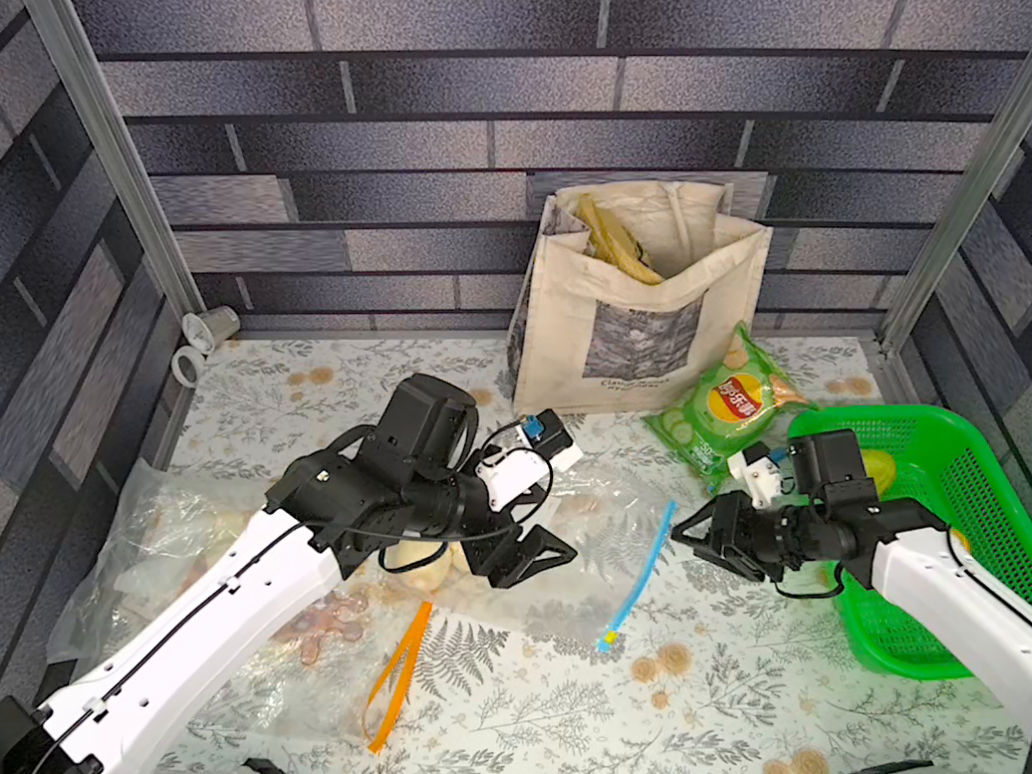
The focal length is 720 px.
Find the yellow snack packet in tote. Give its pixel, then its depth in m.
(613, 241), 0.967 m
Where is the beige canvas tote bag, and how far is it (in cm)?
(589, 340), 101.0 cm
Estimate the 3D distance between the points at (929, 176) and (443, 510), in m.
0.90
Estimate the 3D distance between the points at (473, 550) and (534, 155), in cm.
62.0
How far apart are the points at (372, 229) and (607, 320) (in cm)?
40.9
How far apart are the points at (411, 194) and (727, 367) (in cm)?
52.5
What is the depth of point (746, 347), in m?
1.02
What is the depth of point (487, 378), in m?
1.18
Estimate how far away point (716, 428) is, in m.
1.02
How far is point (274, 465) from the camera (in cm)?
107.2
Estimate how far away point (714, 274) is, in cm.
92.6
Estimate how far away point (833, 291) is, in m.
1.22
